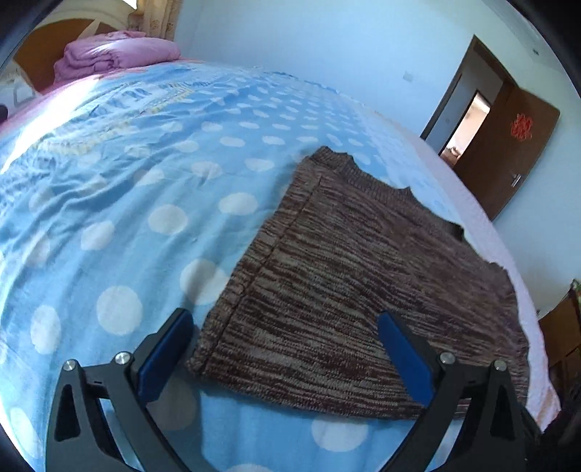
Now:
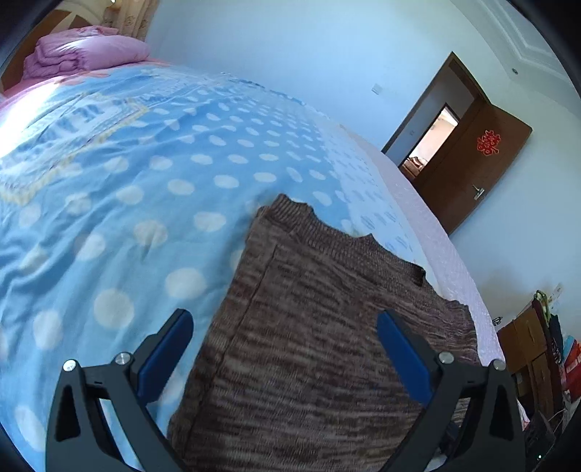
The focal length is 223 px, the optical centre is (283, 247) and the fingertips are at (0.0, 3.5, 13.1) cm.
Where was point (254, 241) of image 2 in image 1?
[301, 172]
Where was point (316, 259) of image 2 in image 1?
[358, 193]
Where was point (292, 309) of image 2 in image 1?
[339, 223]
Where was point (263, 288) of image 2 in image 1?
[311, 203]
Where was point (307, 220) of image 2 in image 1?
[348, 165]
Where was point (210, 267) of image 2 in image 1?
[261, 192]
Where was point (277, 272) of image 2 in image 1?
[323, 195]
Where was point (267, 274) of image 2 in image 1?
[314, 195]
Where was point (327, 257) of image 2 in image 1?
[369, 196]
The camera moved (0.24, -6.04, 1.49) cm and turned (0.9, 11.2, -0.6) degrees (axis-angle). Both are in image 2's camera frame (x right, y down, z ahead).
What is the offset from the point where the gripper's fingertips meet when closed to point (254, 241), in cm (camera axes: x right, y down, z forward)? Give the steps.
In image 1: (301, 172)
Lens distortion: small
Corrected for the turn = (301, 172) rotated by (-0.9, -11.2, 0.6) degrees = (258, 176)
Parallax in y = 176 - 241 = -65 px
Pixels from centre = 176 - 247 = -71 px
Depth = (focal length * move down - pixels from centre * move ahead) / parallax = (223 * (-6.04) - (-71) * 1.49) / (-65) = (-1346.92 - (-105.79)) / (-65) = -1241.13 / (-65) = 19.1 cm
Right of the camera = (x - centre x) * depth / focal length = (254 - 283) * 19.1 / 223 = -2.5 cm
Down from the camera = (y - centre y) * depth / focal length = (241 - 247) * 19.1 / 223 = -0.5 cm
Offset = (right, down, depth) - fingertips = (-2.5, -0.5, 19.1) - (0.0, 3.5, 13.1) = (-2.5, -4.0, 6.0) cm
Between the fingers? no
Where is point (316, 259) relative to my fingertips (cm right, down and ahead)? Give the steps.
In image 1: (358, 193)
Lens distortion: small
Corrected for the turn = (358, 193) rotated by (-0.9, -11.2, 0.6) degrees = (312, 200)
Parallax in y = 200 - 259 = -59 px
Pixels from centre = 200 - 247 = -47 px
Depth = (focal length * move down - pixels from centre * move ahead) / parallax = (223 * (-6.04) - (-47) * 1.49) / (-59) = (-1346.92 - (-70.03)) / (-59) = -1276.89 / (-59) = 21.6 cm
Right of the camera = (x - centre x) * depth / focal length = (316 - 283) * 21.6 / 223 = 3.2 cm
Down from the camera = (y - centre y) * depth / focal length = (259 - 247) * 21.6 / 223 = 1.2 cm
Offset = (right, down, depth) - fingertips = (3.2, 1.2, 21.6) - (0.0, 3.5, 13.1) = (3.2, -2.3, 8.5) cm
Between the fingers? no
